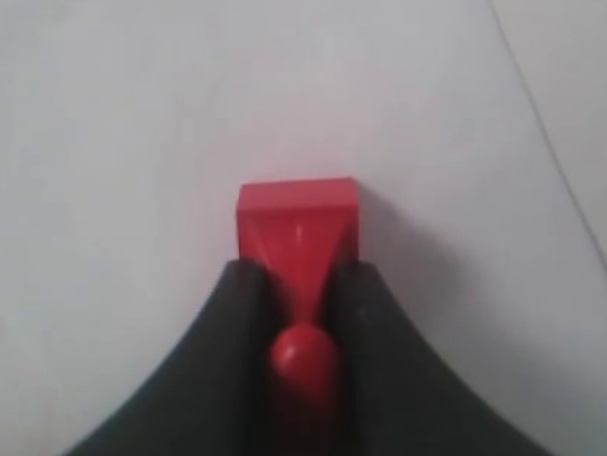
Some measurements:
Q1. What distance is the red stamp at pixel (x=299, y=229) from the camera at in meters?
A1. about 0.111m

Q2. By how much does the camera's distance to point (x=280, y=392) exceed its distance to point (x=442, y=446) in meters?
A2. about 0.021m

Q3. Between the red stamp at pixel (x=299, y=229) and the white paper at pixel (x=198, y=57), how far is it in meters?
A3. about 0.032m

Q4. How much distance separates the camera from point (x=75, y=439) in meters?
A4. about 0.137m

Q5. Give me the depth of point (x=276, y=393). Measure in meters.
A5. about 0.091m

